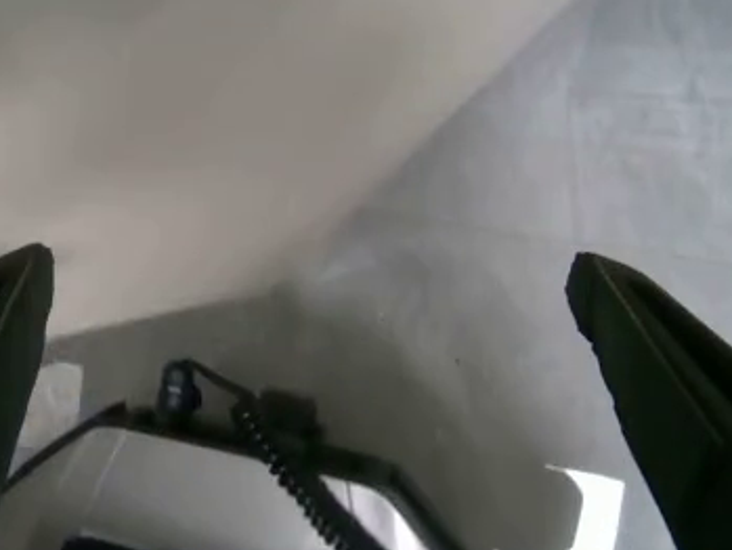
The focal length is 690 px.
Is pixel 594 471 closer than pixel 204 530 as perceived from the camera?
No

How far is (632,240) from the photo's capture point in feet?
2.320

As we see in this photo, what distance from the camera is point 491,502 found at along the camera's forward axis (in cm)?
74.8

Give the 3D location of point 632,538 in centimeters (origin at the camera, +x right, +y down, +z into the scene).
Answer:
(26.4, 26.6, 73.2)

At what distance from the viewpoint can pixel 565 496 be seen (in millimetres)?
737

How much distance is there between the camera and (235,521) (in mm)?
498

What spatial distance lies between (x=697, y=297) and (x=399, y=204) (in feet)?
0.971

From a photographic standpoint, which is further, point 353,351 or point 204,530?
point 353,351

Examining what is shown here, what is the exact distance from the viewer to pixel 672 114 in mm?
703

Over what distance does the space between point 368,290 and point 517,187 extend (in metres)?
0.182

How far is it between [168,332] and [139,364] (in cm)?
5.3

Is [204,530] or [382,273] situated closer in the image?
[204,530]

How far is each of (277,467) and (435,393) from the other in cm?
29.0

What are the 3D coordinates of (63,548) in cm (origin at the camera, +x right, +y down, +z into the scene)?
(-24.3, 22.1, 52.1)

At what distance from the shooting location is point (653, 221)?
70.5cm

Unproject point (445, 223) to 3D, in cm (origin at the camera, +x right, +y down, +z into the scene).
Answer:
(7.8, -5.3, 72.9)

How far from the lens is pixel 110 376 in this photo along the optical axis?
0.790 m

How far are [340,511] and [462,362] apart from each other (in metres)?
0.291

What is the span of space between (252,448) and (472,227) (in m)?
0.341

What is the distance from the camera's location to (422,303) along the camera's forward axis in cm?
73.5

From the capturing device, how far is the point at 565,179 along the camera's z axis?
0.714 meters
